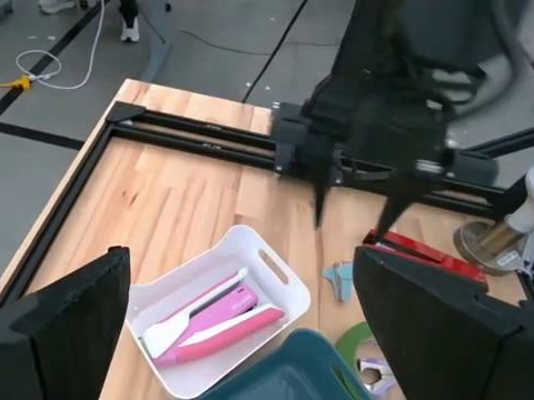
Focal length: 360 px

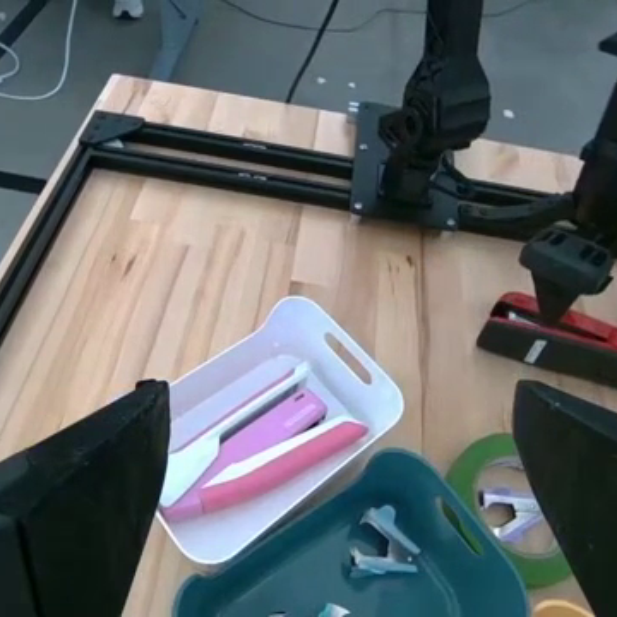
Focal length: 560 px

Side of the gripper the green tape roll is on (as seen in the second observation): right
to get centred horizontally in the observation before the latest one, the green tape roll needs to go left.
